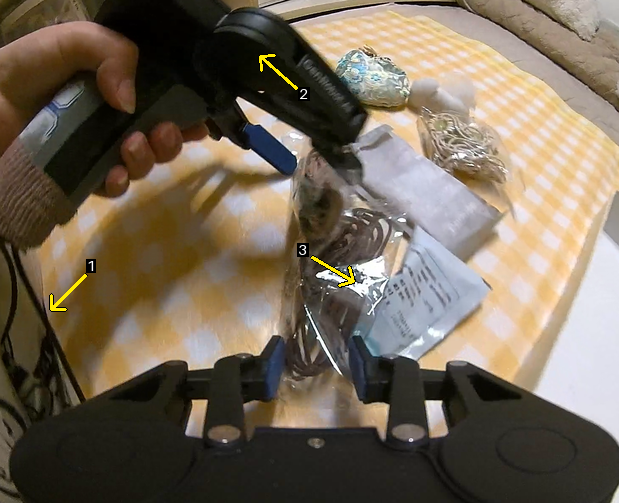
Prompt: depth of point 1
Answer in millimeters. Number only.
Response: 191

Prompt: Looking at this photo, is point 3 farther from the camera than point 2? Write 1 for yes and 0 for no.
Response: 1

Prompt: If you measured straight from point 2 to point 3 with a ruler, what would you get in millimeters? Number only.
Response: 105

